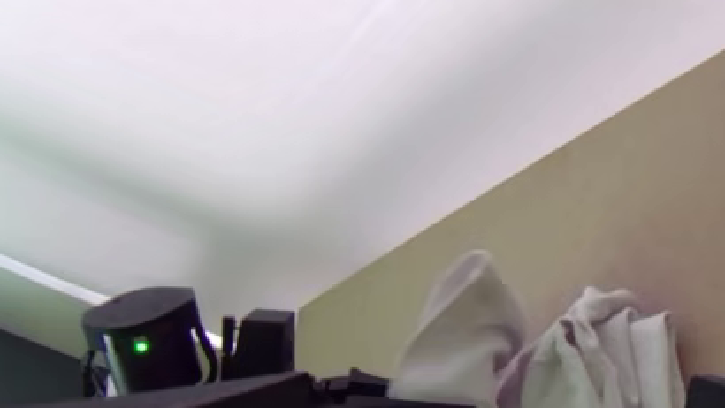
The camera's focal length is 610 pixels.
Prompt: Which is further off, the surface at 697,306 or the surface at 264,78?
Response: The surface at 264,78

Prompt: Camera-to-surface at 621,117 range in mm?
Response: Approximately 512mm

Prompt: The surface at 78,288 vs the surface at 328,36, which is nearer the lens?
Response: The surface at 328,36

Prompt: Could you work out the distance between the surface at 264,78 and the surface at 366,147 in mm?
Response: Approximately 149mm

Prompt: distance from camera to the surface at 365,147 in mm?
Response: Approximately 711mm

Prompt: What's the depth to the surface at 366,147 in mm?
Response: Approximately 710mm

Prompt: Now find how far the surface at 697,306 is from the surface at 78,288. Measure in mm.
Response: Approximately 1209mm

